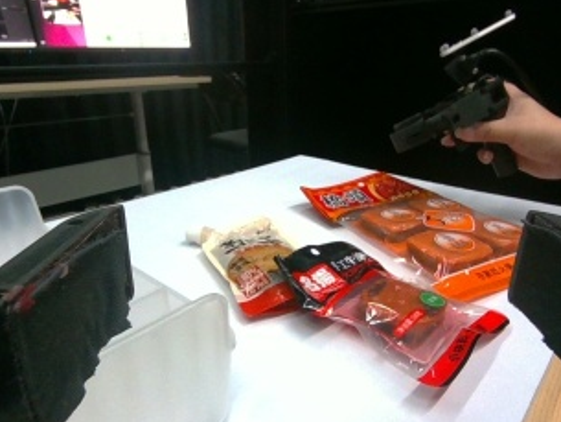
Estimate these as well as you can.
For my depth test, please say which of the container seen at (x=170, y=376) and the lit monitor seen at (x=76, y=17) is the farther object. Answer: The lit monitor
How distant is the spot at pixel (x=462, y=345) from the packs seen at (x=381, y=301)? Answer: 57 millimeters
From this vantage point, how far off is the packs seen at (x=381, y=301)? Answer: 279 millimeters
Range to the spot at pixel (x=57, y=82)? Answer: 1100 millimeters
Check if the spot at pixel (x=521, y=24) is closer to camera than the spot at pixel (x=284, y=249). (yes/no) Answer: No
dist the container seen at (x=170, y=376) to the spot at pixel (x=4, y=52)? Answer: 1670 millimeters
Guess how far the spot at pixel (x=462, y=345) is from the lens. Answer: 249 millimeters
